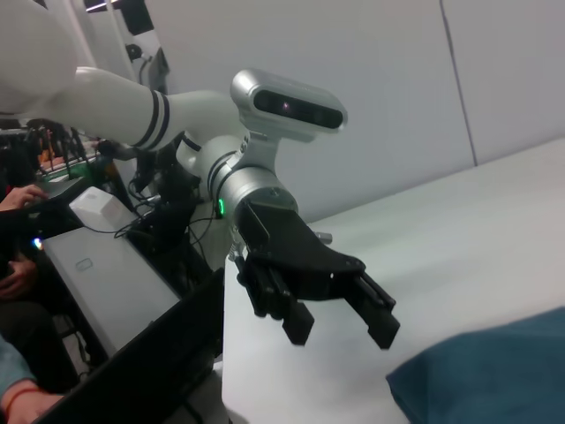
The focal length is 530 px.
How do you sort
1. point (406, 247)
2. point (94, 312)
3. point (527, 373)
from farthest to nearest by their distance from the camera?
point (94, 312), point (406, 247), point (527, 373)

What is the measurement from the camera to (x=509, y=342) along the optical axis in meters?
0.378

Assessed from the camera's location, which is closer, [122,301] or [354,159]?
[354,159]

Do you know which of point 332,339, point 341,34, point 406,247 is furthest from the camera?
point 341,34

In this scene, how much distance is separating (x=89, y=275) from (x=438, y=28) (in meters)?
1.388

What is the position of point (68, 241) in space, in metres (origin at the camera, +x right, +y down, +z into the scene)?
(-0.715, 0.089, 1.757)

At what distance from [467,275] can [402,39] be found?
1.355ft

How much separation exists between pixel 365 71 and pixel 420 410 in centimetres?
56.1

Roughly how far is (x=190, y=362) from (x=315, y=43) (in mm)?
485

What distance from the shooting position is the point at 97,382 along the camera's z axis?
0.623m

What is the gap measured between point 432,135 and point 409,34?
0.154 meters

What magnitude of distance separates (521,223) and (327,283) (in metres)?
0.320

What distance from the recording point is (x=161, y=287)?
180.4cm

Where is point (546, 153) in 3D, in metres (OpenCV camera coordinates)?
(0.374, -0.088, 0.781)

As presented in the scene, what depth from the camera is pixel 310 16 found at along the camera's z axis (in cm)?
76.5

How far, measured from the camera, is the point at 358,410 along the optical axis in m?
0.379

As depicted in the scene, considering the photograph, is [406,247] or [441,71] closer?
[406,247]

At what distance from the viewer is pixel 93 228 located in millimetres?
1782

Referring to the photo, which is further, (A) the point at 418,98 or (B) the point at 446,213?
(A) the point at 418,98

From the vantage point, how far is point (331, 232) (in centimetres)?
75.6

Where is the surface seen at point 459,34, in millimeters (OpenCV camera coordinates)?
(250, -263, 787)

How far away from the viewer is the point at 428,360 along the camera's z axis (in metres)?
0.360

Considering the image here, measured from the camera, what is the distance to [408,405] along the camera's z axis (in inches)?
13.70
